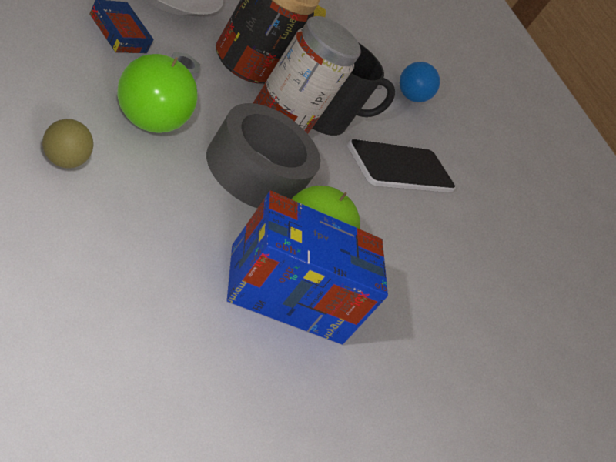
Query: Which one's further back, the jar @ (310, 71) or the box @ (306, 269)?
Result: the jar
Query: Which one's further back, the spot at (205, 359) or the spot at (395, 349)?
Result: the spot at (395, 349)
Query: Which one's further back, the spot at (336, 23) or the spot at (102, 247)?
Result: the spot at (336, 23)
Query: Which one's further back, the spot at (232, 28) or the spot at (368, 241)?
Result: the spot at (232, 28)
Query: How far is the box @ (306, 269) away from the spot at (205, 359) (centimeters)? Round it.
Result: They're about 11 centimeters apart.
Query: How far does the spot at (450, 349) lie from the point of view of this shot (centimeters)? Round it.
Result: The depth is 84 centimeters.
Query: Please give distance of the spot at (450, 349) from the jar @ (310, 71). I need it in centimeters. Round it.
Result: Close to 32 centimeters.
